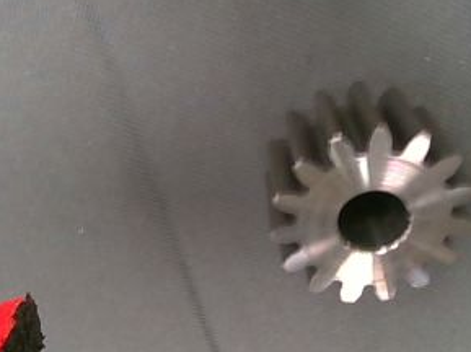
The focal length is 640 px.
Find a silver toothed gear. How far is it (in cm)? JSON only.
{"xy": [367, 211], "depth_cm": 14.1}
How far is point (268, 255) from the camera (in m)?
0.170
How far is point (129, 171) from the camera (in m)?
0.156
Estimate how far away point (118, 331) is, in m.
0.182
